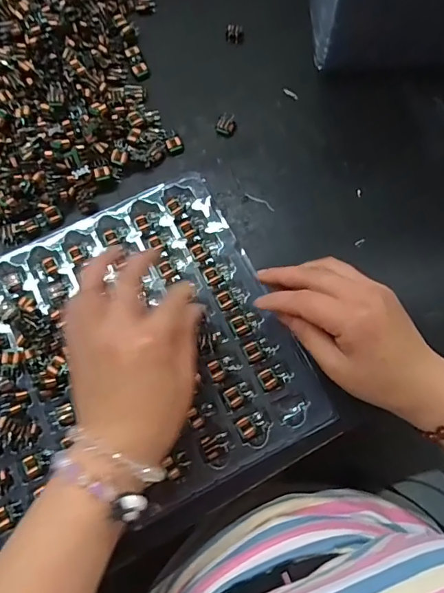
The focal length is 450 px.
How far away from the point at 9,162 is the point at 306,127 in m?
0.27

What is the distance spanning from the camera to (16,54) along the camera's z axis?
397 mm

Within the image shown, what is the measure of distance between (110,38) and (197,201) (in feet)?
0.68

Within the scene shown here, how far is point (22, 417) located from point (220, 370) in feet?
0.50

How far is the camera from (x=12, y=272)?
372 mm

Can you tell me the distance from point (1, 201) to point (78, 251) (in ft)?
0.27

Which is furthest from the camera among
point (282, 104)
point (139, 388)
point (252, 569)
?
point (282, 104)

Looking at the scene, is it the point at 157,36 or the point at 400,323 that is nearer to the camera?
the point at 400,323

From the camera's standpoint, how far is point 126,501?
24.1cm

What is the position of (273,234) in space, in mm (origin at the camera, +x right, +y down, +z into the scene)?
(46, -54, 393)

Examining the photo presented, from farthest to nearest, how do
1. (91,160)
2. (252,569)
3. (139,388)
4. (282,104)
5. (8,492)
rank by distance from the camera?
(282,104)
(91,160)
(8,492)
(252,569)
(139,388)

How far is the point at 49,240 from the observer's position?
1.228ft

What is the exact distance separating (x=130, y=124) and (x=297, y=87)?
0.546ft

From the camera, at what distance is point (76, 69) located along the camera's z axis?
41.4 cm

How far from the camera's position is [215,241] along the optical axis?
0.38m

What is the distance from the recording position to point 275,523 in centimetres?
33.3

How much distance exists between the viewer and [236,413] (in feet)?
1.10

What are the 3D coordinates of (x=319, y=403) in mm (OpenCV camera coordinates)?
(76, 83, 347)

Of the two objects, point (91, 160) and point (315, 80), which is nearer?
point (91, 160)

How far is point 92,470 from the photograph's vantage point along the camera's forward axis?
0.25 metres

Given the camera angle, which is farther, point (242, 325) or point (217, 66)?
point (217, 66)

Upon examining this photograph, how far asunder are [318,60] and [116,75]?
0.19m

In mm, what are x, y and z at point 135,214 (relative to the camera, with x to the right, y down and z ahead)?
(-75, -71, 385)
